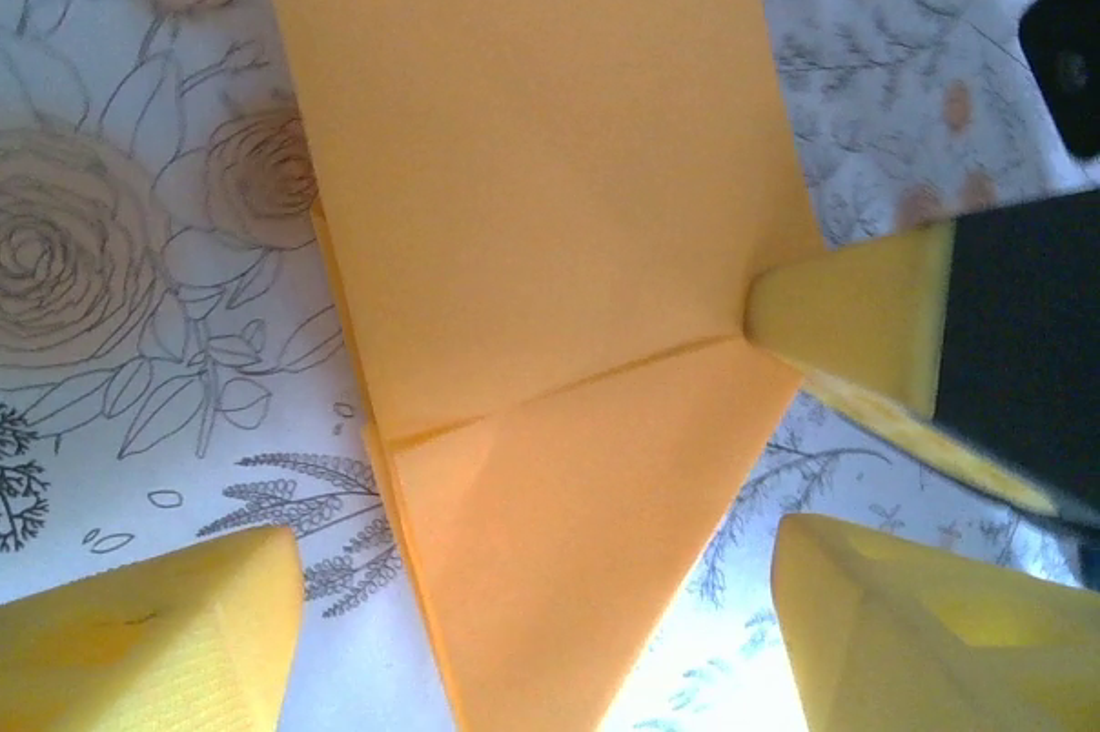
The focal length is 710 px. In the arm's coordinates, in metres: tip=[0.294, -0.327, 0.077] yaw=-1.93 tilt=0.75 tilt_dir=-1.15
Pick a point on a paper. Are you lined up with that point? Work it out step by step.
Paper: at (527, 44)
Where the gripper would land if it went straight down: (388, 486)
Error right in the picture ≈ 0.024 m
Error up in the picture ≈ 0.087 m
Picture right, in the arm's axes = (cos(yaw), sin(yaw)) = (cos(-1.93), sin(-1.93)) = (-0.352, -0.936)
Picture up, in the arm's axes = (-sin(yaw), cos(yaw)) = (0.936, -0.352)
Move = error right × picture right + error up × picture up = 0.024 × (-0.352, -0.936) + 0.087 × (0.936, -0.352) = (0.073, -0.053) m
New position = tip + move = (0.294, -0.327) + (0.073, -0.053) = (0.367, -0.380) m
Distance to move = √(0.073² + (-0.053)²) = 0.090 m
Lined up (within 0.02 m)? 0.090 ≥ 0.02, so no
